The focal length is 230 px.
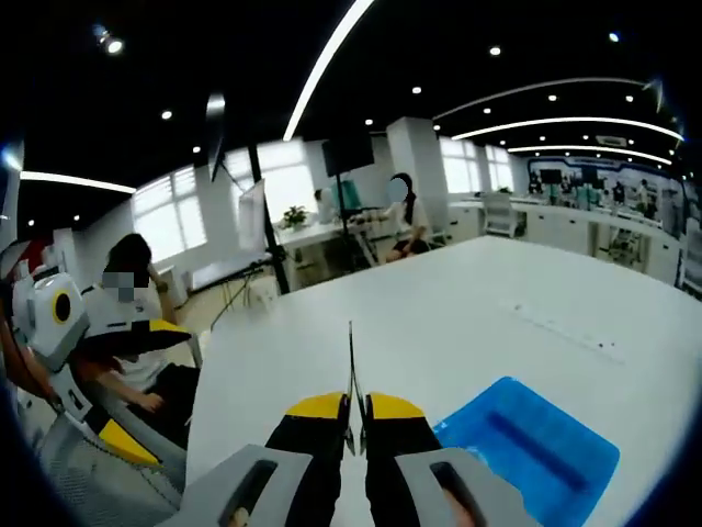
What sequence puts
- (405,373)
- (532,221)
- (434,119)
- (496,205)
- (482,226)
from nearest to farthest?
(405,373), (532,221), (496,205), (482,226), (434,119)

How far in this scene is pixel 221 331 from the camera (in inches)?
19.83

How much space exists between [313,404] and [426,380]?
0.760ft

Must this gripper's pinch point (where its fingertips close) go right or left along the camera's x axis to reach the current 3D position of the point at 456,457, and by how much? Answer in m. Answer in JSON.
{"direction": "right", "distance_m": 0.025}

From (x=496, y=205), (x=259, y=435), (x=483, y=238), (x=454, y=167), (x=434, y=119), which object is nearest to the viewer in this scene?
(x=259, y=435)

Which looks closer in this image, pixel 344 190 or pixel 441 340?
pixel 441 340

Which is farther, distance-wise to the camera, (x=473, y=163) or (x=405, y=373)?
(x=473, y=163)

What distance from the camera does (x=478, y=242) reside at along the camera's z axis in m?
0.877

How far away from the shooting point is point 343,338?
0.404m

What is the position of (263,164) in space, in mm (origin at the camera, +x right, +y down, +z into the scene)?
(-1660, -2193, 3678)

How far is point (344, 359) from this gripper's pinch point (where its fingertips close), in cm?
22.9

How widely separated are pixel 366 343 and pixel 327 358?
2.79 inches

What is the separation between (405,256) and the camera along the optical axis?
205.2cm

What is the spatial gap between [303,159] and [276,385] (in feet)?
14.706

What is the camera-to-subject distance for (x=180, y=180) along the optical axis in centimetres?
315.6

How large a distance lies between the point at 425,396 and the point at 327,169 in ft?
6.712

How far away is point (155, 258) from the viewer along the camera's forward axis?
10.770ft

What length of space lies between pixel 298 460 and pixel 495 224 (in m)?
3.035

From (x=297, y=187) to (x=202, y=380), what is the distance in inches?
167.22

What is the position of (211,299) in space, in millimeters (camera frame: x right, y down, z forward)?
(-2287, 264, 3239)

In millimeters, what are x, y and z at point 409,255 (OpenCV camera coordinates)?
(501, -245, 2028)

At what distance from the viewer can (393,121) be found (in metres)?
3.687

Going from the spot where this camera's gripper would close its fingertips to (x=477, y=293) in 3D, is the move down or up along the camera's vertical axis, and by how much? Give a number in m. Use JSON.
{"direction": "up", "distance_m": 0.038}

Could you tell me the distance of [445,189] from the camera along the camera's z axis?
12.956 ft

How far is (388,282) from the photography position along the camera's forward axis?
24.27 inches

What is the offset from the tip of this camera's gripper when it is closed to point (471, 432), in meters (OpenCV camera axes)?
(0.113, 0.086, 0.049)

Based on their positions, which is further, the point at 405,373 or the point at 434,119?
the point at 434,119
